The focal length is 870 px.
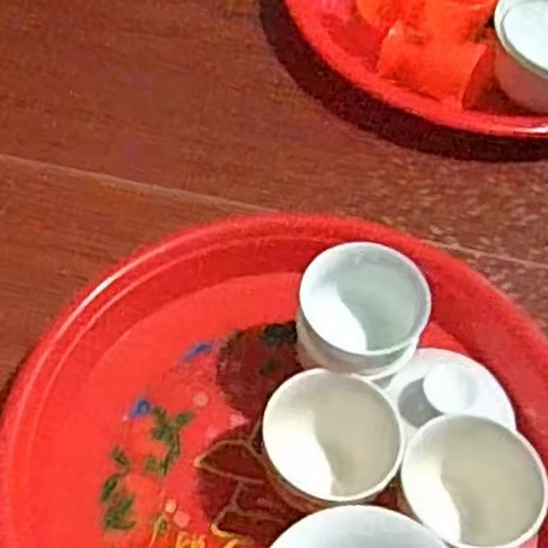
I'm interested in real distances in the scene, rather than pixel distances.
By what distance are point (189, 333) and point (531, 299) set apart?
0.182 meters

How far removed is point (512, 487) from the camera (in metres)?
0.376

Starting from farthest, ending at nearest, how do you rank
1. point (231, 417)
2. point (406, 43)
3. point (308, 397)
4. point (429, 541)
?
point (406, 43) > point (231, 417) > point (308, 397) > point (429, 541)

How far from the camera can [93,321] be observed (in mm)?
408

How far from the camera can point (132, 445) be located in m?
0.393

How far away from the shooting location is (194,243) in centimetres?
43.3

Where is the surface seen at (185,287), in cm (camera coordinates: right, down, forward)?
(-4.4, 0.7, 43.1)

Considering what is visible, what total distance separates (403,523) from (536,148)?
0.881 feet

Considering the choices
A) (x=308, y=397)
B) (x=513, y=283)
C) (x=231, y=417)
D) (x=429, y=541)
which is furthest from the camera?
(x=513, y=283)

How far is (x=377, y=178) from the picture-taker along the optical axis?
513mm

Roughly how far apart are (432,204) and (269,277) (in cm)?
11.9

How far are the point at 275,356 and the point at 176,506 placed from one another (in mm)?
88

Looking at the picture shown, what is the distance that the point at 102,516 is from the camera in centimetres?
37.7

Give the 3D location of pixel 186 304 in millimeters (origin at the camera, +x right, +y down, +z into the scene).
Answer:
(-43, 15, 431)

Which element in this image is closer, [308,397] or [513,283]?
[308,397]

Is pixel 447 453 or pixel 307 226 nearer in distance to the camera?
pixel 447 453

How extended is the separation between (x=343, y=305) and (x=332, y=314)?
0.013 meters

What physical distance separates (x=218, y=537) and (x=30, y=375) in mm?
109

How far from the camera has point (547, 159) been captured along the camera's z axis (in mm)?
512

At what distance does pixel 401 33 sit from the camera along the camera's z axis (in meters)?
0.521

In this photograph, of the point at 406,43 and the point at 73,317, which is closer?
the point at 73,317

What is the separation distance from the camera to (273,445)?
1.155 feet

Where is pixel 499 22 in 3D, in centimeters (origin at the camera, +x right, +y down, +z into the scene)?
(13.1, -14.6, 50.3)
